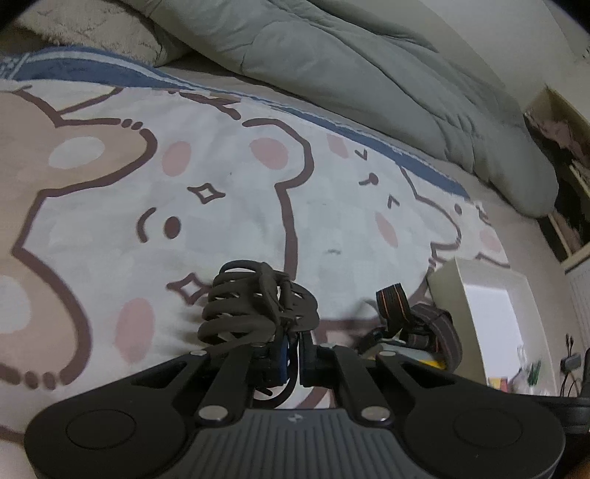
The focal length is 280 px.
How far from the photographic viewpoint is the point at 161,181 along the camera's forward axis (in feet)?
0.729

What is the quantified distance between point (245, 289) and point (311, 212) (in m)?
0.153

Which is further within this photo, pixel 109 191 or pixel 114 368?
pixel 109 191

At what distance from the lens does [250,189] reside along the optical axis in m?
0.259

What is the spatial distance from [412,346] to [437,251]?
8.53 inches

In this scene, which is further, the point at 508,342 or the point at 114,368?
the point at 508,342

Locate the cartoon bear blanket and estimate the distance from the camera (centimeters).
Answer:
[184, 184], 23.2 centimeters

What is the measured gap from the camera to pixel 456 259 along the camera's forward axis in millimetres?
285

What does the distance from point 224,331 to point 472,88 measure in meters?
1.085

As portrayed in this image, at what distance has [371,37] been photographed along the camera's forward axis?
0.453 metres

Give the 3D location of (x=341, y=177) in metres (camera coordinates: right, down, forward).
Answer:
(0.057, -0.110, 0.318)

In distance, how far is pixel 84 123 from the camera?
7.94 inches

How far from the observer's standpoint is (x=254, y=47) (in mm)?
351

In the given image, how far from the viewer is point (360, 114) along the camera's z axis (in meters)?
0.476

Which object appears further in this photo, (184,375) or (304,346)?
(304,346)

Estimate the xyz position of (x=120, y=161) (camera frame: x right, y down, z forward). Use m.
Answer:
(-0.166, -0.102, 0.209)

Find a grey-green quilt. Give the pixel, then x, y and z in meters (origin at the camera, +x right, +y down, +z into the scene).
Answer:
[368, 74], at (0.151, -0.395, 0.441)

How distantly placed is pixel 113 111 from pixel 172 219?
6.73 inches

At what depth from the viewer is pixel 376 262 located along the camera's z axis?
0.287 metres
